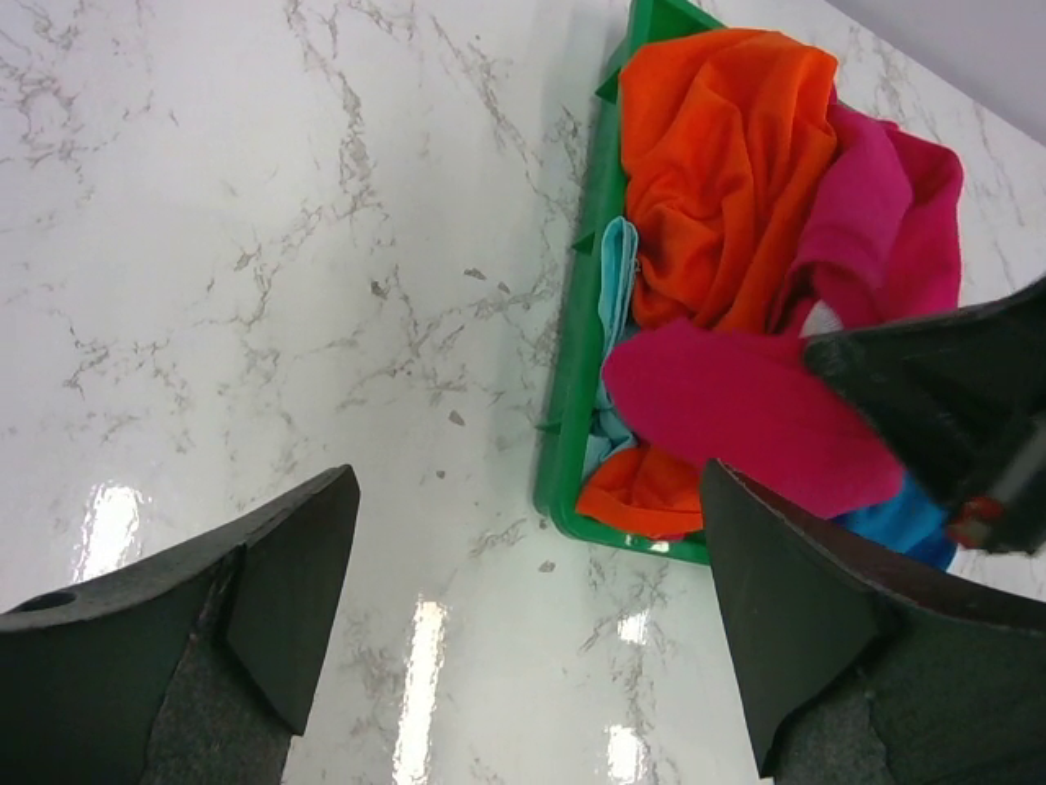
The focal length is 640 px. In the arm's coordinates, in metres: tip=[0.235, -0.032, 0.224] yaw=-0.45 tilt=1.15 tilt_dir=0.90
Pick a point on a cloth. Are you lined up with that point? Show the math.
Cloth: pixel (608, 437)
Where the gripper would land if it went straight down: (351, 512)
Error right in the image ~ 0.124 m
Error up in the image ~ 0.040 m
Image right, in the arm's axes = (cos(yaw), sin(yaw)) = (cos(-0.45), sin(-0.45)) = (0.900, -0.435)
Image up, in the arm's axes = (-sin(yaw), cos(yaw)) = (0.435, 0.900)
Move = error right * image right + error up * image up = 0.124 * (0.900, -0.435) + 0.040 * (0.435, 0.900) = (0.129, -0.018) m
Target = tip + move = (0.235, -0.032) + (0.129, -0.018) = (0.364, -0.050) m
Distance to move = sqrt(0.129**2 + (-0.018)**2) = 0.130 m
Lined up (within 0.02 m)? 0.130 >= 0.02, so no
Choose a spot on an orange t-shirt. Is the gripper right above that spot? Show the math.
Orange t-shirt: pixel (728, 138)
Where the gripper would land if it went straight down: (351, 512)
Error right in the image ~ 0.167 m
Error up in the image ~ 0.199 m
Image right, in the arm's axes = (cos(yaw), sin(yaw)) = (cos(-0.45), sin(-0.45)) = (0.900, -0.435)
Image up, in the arm's axes = (-sin(yaw), cos(yaw)) = (0.435, 0.900)
Move = error right * image right + error up * image up = 0.167 * (0.900, -0.435) + 0.199 * (0.435, 0.900) = (0.237, 0.106) m
Target = tip + move = (0.235, -0.032) + (0.237, 0.106) = (0.472, 0.074) m
Distance to move = sqrt(0.237**2 + 0.106**2) = 0.260 m
Lined up (within 0.02 m)? 0.260 >= 0.02, so no
